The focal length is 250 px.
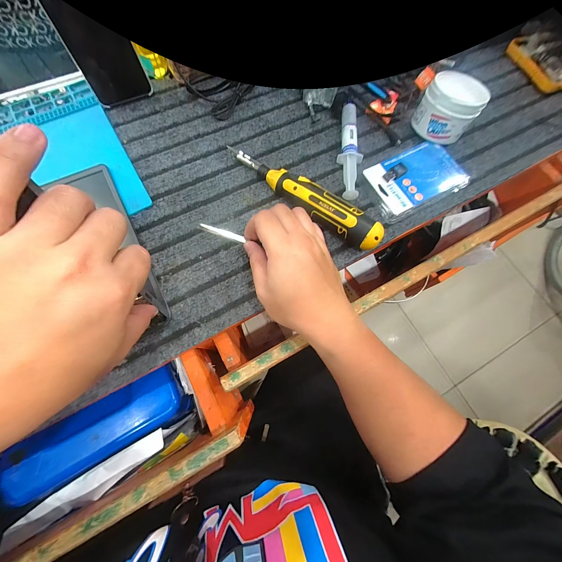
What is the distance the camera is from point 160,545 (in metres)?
0.244

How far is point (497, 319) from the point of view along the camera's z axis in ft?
3.699

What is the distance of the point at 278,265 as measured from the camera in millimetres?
235

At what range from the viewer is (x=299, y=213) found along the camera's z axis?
278mm

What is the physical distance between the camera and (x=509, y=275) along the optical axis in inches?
42.19

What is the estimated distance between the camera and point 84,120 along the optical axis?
13.82 inches

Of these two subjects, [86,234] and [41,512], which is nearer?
[86,234]

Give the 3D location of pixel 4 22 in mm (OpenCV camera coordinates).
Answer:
(-699, -654, 624)

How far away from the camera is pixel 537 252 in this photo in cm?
119.4

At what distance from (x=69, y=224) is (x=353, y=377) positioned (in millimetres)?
255

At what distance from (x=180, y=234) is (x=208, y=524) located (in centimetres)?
31.3

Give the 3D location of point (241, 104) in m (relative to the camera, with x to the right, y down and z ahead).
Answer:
(-0.061, -0.273, 0.380)

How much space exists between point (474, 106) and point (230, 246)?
35.8 centimetres

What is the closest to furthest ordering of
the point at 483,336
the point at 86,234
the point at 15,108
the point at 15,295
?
1. the point at 15,295
2. the point at 86,234
3. the point at 15,108
4. the point at 483,336

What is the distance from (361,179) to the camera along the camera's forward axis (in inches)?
13.38

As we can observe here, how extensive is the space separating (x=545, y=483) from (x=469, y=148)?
2.259ft

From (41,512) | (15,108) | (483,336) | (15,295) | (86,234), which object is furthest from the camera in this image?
(483,336)

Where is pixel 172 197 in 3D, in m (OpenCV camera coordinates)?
(-0.144, -0.110, 0.327)

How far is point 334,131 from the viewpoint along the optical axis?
37.2 cm

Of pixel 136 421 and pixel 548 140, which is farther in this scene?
pixel 548 140

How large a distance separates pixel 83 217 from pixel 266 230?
141 millimetres

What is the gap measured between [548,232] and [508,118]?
3.899 feet

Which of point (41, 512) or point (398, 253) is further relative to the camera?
point (398, 253)
